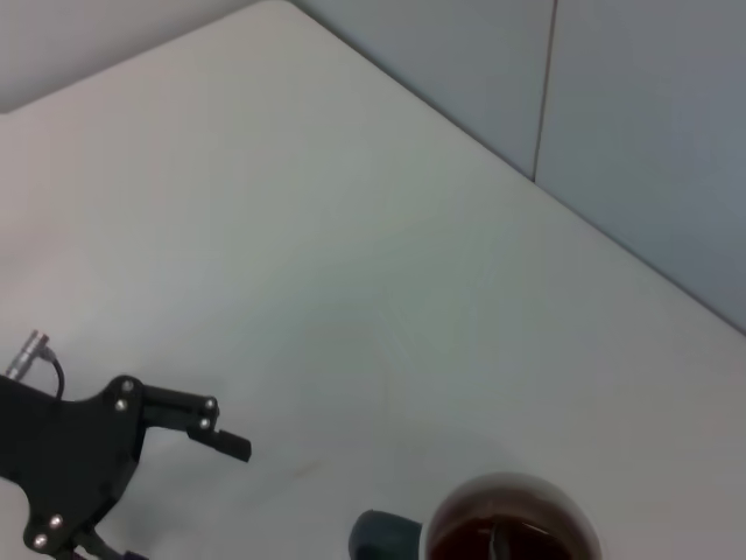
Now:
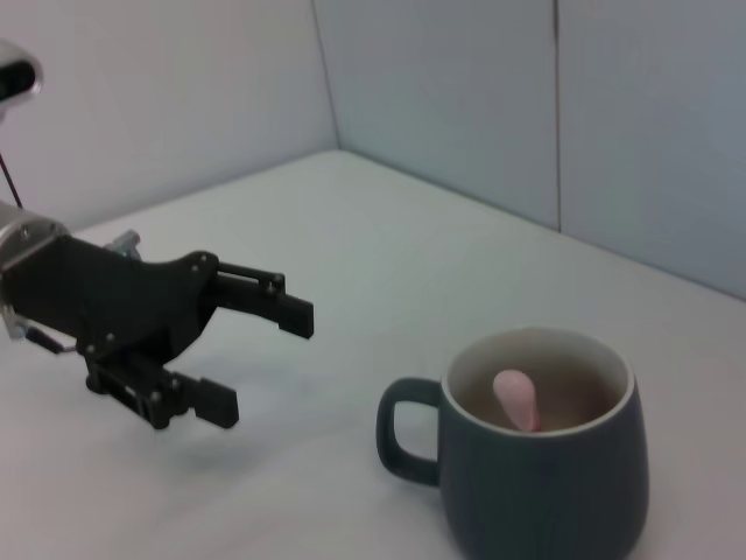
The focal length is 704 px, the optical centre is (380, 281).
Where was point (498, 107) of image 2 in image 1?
[477, 36]
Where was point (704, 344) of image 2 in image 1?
[667, 374]
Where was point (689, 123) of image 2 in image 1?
[695, 147]
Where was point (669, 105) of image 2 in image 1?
[677, 121]
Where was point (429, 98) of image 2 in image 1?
out of view
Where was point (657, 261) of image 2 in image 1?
[632, 247]
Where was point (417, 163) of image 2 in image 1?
[376, 49]
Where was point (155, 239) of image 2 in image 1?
[76, 146]
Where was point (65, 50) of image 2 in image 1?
out of view
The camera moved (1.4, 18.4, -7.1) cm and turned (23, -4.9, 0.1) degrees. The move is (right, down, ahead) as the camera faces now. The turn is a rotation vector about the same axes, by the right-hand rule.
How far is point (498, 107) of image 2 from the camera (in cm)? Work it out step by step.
In image 1: (477, 36)
Lens distortion: small
Without the rotation = (477, 36) rotated by (-23, 4.9, -0.1) degrees = (533, 326)
Disparity in y = 326 - 107 = 219 px
Pixels from centre = 326 - 281 = 45 px
Depth = (focal length * move down - pixels from centre * move ahead) / disparity = (704 * 18.4 - 45 * (-7.1)) / 219 = (12953.6 - (-319.5)) / 219 = 13273.1 / 219 = 60.6 cm
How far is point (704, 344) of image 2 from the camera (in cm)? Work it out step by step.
In image 1: (667, 374)
Lens distortion: small
Without the rotation = (667, 374) rotated by (-23, 4.9, -0.1) degrees = (793, 708)
Disparity in y = 708 - 344 = 364 px
Pixels from centre = 708 - 281 = 427 px
Depth = (focal length * move down - pixels from centre * move ahead) / disparity = (704 * 18.4 - 427 * (-7.1)) / 364 = (12953.6 - (-3031.7)) / 364 = 15985.3 / 364 = 43.9 cm
